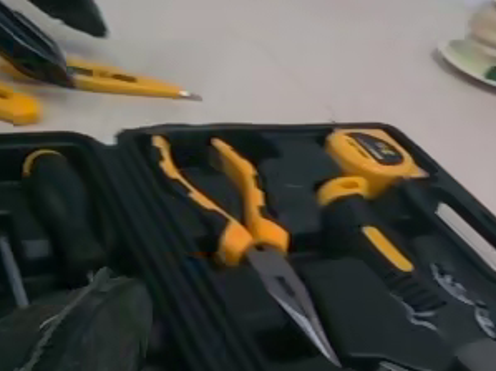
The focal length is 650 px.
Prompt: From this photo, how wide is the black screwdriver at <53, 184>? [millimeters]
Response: 21 mm

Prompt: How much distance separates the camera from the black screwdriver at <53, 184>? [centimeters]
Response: 28.9 cm

